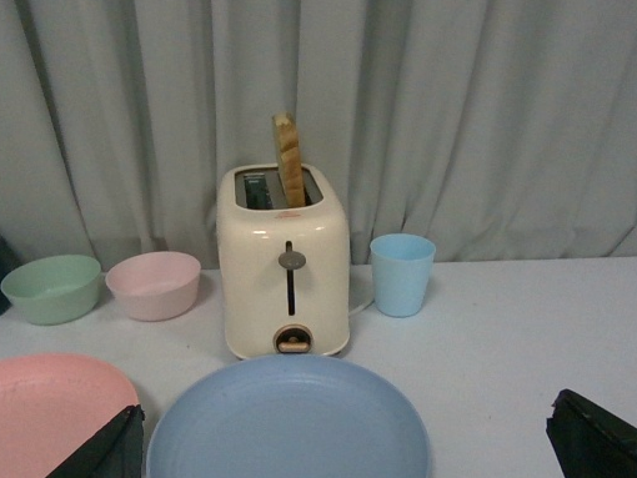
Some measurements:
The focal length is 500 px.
- Should you shift left or right to be lined up with the toaster?
- Left
- If I want the fingers aimed exactly at the blue plate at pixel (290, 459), how do I shift them without going forward? Round it.
- Left 1 cm, down 26 cm
- In the direction the gripper is pointing, how far off is the blue plate? Round it.
- 22 cm
- How far in front of the tool tip does the toaster sit along the gripper's pointing direction, ignoring sideways offset? Round it.
- 32 cm
